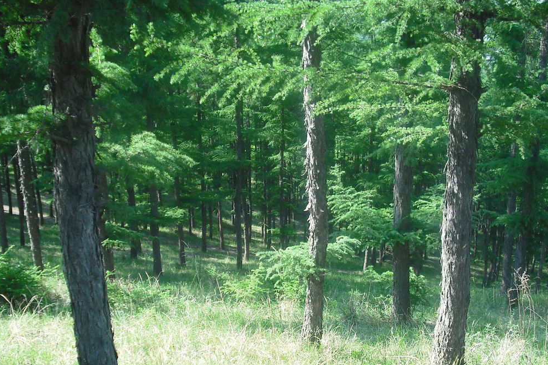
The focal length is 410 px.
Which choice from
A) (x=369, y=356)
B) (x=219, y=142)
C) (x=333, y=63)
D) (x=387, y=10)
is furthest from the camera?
(x=219, y=142)

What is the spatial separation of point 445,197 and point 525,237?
36.2 ft

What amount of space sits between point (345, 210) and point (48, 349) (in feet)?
28.0

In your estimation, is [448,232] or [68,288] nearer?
[68,288]

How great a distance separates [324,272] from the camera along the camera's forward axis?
638 centimetres

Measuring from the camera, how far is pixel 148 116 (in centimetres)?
1656

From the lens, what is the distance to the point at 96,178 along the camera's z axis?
3.13 metres

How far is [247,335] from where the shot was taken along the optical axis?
5466 mm

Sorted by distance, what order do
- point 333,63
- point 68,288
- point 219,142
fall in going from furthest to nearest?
point 219,142 → point 333,63 → point 68,288

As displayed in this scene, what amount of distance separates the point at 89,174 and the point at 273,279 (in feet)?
32.1

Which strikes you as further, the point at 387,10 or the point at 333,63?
the point at 333,63

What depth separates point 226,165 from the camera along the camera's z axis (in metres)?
20.9

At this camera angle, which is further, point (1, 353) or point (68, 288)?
point (1, 353)

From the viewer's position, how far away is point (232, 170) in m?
23.6

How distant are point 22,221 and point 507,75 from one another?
24.5 metres

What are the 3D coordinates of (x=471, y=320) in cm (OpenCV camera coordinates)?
(408, 285, 815)

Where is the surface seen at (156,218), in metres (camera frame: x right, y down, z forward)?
(-4.88, 1.53, 16.92)

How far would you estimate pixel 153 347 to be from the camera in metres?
4.87

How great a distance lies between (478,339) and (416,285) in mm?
4635

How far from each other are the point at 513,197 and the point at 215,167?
13506 mm

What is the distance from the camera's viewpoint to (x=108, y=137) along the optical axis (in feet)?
33.1

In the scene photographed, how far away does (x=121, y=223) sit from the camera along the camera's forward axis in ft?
51.8

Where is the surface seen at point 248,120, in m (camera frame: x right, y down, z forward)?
(-1.72, -4.29, 28.31)
